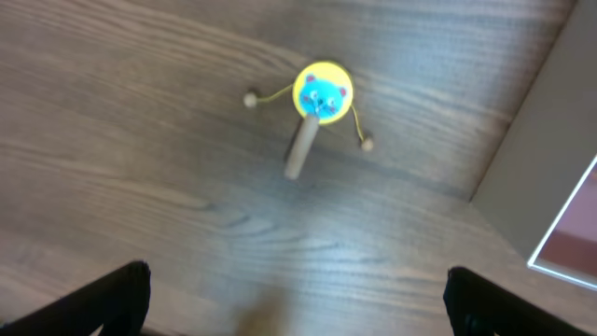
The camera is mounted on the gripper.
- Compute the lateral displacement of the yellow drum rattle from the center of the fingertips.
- 1.9 cm right
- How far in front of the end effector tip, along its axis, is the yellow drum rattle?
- about 18.3 cm
